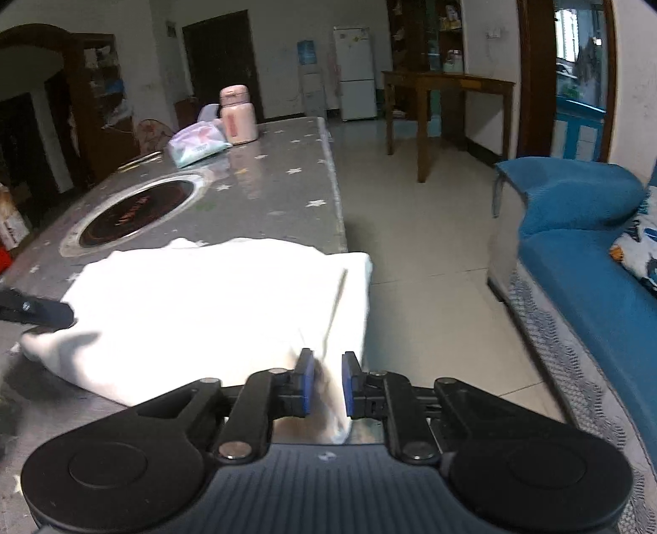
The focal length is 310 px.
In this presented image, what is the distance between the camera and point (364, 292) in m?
0.21

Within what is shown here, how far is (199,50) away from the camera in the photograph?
363.0 centimetres

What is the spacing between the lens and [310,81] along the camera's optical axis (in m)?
4.02

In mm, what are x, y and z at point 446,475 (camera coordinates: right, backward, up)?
(22, -46, -39)

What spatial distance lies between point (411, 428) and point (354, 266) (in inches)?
7.04

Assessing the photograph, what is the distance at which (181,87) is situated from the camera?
3.67 metres

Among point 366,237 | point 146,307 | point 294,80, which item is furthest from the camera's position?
point 294,80

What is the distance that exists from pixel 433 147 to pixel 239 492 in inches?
125.51

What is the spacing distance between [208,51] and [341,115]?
2.32m

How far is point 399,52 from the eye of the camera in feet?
12.06

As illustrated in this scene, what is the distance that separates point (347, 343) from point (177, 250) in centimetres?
18.9

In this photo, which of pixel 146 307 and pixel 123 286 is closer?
pixel 146 307

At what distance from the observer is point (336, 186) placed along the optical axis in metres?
0.42

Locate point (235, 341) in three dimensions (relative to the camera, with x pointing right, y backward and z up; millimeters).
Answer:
(-55, -174, -43)

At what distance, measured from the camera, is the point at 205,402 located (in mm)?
71

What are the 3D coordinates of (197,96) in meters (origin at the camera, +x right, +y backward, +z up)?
(-1.996, -4.030, 2.662)

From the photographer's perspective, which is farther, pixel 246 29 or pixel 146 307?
pixel 246 29

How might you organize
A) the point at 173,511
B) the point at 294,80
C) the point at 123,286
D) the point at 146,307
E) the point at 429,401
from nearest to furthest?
the point at 173,511 < the point at 429,401 < the point at 146,307 < the point at 123,286 < the point at 294,80

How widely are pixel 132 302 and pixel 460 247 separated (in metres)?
1.45

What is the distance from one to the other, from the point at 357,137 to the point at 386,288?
100.36 inches

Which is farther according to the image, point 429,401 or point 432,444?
point 429,401

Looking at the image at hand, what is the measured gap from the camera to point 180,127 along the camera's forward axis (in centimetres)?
366.6

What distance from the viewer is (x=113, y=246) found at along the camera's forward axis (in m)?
0.36
